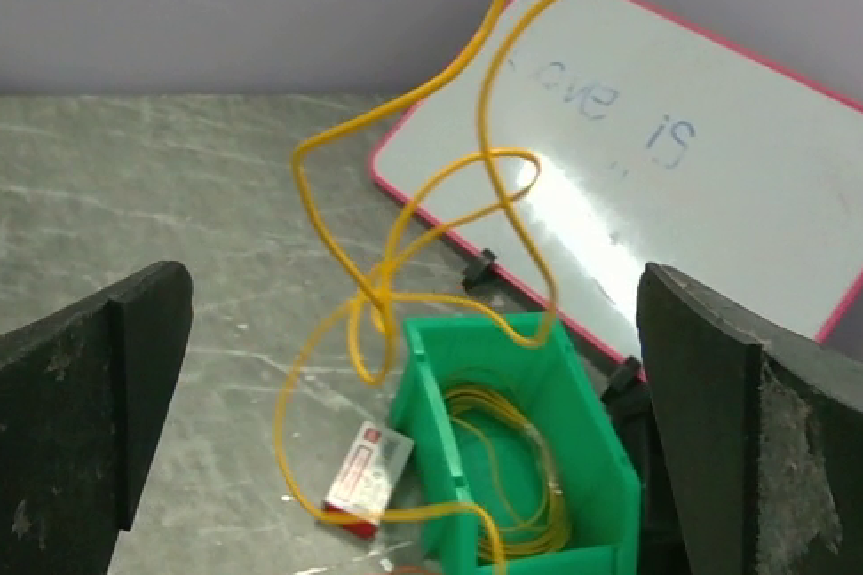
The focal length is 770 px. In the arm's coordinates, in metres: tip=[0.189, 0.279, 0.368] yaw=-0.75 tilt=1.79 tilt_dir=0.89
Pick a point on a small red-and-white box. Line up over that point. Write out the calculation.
Small red-and-white box: at (379, 455)
Going straight down, the gripper lands: below the picture
Offset right in the picture ≈ 0.061 m
Offset up in the picture ≈ 0.197 m
Picture right, in the arm's axes = (cos(yaw), sin(yaw)) = (cos(-0.75), sin(-0.75)) = (0.732, -0.682)
Picture up, in the arm's axes = (-sin(yaw), cos(yaw)) = (0.682, 0.732)
Move = offset right * picture right + offset up * picture up = 0.061 * (0.732, -0.682) + 0.197 * (0.682, 0.732) = (0.179, 0.103) m
New position = tip + move = (0.189, 0.279) + (0.179, 0.103) = (0.368, 0.382) m
Distance to move = sqrt(0.179^2 + 0.103^2) = 0.207 m
Already lined up (within 0.02 m)? 0.207 >= 0.02, so no
